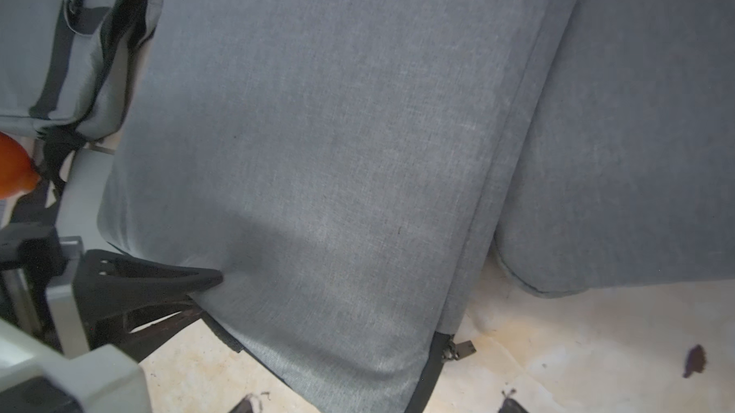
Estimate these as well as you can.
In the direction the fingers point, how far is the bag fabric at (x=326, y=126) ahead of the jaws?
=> about 11.4 centimeters
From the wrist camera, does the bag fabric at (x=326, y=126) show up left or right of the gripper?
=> left
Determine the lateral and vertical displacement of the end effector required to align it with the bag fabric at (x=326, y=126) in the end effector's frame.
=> 3.2 centimeters to the left, 7.3 centimeters up
